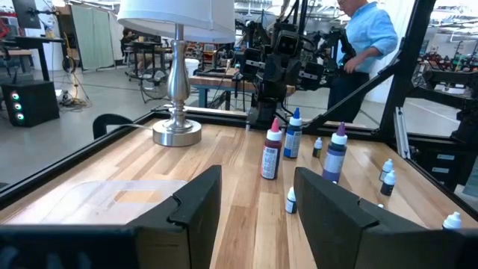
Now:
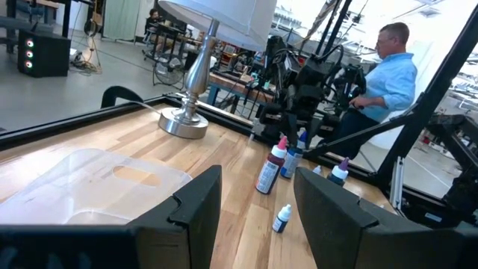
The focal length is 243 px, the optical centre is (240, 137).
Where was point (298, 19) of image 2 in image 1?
[267, 0]
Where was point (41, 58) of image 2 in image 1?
[30, 107]
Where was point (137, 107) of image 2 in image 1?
[128, 129]
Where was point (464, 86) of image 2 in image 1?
[449, 19]
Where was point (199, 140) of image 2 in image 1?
[197, 145]
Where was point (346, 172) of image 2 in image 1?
[345, 137]
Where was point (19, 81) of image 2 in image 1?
[15, 134]
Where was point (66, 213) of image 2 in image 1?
hidden
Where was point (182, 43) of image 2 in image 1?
[161, 54]
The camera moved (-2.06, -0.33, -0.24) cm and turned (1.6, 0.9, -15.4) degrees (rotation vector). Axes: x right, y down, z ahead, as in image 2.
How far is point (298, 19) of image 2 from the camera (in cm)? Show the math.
In image 1: (267, 0)
Lens distortion: small
With the camera's turn undone = (267, 0) rotated by (-1.6, -0.9, 15.4) degrees = (297, 20)
Disparity in x = 297 - 298 = -1 px, too small to triangulate
Depth ≈ 364.7 cm
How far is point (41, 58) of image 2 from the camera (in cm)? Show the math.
In image 1: (30, 107)
Lens distortion: small
With the camera's turn undone = (30, 107) rotated by (-1.6, -0.9, 15.4) degrees = (39, 58)
Disparity in x = 39 - 41 = -2 px, too small to triangulate
Depth ≈ 303.2 cm
